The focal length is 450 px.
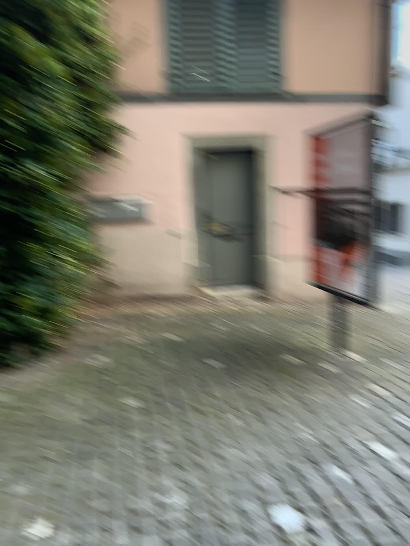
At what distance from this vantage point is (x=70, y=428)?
250cm

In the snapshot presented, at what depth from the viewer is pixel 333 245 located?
3.67m

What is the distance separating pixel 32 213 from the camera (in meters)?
3.60

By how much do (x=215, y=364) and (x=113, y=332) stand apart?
127 centimetres

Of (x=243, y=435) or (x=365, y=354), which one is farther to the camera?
(x=365, y=354)

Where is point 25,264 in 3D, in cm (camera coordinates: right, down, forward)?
(-145, -2, 369)

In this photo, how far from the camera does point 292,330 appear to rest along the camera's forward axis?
449 cm

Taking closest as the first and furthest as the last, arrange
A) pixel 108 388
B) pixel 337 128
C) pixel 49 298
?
1. pixel 108 388
2. pixel 337 128
3. pixel 49 298

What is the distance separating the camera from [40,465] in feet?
7.10

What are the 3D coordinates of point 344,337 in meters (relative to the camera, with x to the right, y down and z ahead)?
(1.32, 0.66, 4.29)

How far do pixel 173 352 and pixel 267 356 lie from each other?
78 centimetres

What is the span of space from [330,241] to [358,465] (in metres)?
1.93

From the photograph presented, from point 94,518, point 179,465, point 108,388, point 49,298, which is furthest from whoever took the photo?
point 49,298

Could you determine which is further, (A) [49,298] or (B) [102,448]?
(A) [49,298]

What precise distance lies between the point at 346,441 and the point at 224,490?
778mm

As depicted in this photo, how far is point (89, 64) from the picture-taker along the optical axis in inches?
174

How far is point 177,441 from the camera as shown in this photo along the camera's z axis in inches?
93.5

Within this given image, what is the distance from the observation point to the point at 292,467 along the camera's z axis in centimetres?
214

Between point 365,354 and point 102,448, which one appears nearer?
point 102,448

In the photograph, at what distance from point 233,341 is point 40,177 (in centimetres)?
219

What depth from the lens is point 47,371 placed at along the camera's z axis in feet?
11.0

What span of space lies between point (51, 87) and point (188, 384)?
102 inches

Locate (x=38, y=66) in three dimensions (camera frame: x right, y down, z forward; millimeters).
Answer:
(-1332, -1617, 3645)
